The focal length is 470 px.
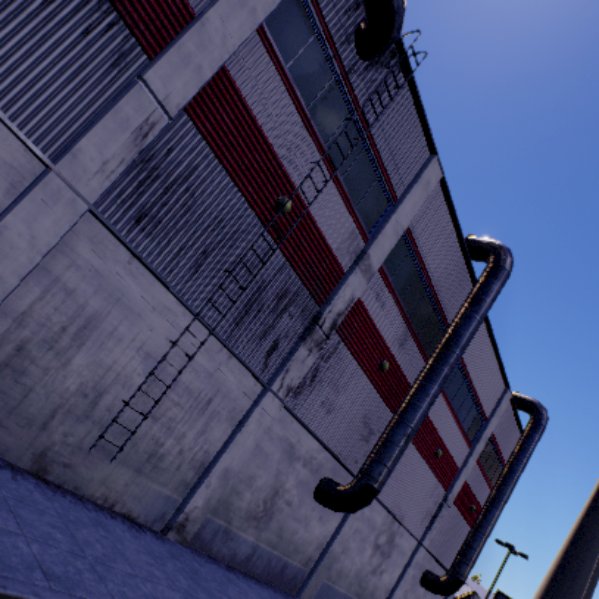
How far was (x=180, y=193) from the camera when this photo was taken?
10628 millimetres

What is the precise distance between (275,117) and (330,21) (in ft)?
9.73

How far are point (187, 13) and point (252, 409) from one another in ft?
31.6

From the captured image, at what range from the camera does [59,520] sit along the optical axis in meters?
7.85

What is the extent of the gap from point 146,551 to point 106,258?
639 centimetres

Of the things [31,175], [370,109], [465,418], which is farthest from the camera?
[465,418]

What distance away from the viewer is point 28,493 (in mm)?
8020

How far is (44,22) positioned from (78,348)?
590 cm

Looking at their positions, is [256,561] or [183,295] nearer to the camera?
[183,295]

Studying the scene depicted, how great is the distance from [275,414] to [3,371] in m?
7.64

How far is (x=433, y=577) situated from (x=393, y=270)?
18.3m

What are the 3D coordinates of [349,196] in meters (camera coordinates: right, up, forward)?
(1.47, 3.03, 14.67)

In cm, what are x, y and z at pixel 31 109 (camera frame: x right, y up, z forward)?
(-471, 330, 828)

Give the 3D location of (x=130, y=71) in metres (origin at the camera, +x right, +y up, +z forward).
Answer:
(-3.32, 4.40, 9.40)

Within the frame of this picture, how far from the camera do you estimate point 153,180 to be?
1012 centimetres

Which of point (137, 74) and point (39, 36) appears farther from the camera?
point (137, 74)

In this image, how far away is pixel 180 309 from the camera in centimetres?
1117

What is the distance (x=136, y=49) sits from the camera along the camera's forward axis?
9.40 meters

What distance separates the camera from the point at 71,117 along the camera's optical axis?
28.7ft

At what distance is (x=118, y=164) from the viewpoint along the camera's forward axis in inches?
367

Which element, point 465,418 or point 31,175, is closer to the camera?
point 31,175

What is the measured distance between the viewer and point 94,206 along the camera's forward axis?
30.6 ft

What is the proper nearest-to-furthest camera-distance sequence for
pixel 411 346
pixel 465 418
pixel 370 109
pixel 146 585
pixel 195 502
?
pixel 146 585
pixel 195 502
pixel 370 109
pixel 411 346
pixel 465 418
